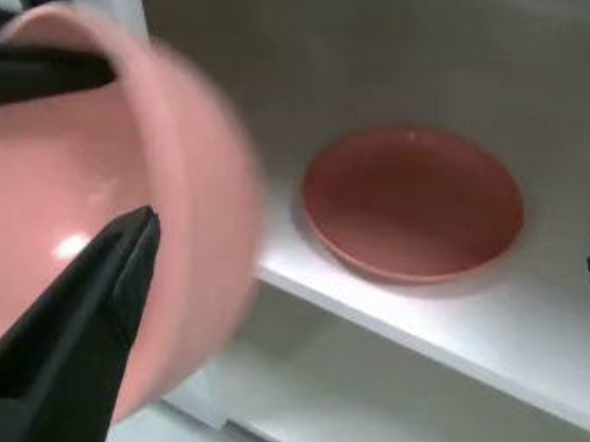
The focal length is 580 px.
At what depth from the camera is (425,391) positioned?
0.61m

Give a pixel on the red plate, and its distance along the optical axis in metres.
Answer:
(411, 201), 0.412 metres

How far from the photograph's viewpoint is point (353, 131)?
467 mm

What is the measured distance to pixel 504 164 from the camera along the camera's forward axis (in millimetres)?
458

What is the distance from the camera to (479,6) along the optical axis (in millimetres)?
646

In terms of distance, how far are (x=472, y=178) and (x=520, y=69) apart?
195 mm

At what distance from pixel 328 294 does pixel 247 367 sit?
30.3cm

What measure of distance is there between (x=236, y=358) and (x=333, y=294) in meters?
0.32

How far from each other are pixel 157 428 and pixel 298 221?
0.45 meters

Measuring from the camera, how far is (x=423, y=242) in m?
0.38

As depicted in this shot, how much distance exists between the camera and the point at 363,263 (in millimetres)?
379

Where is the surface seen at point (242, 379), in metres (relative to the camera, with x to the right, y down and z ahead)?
(-0.059, 0.179, 0.638)

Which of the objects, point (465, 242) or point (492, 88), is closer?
point (465, 242)

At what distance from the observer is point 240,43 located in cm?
59.4

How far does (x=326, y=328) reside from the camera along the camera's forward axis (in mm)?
675

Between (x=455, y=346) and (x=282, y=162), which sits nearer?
(x=455, y=346)

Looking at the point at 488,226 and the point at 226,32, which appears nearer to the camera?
the point at 488,226

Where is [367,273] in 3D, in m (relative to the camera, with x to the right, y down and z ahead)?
(0.049, 0.037, 0.385)
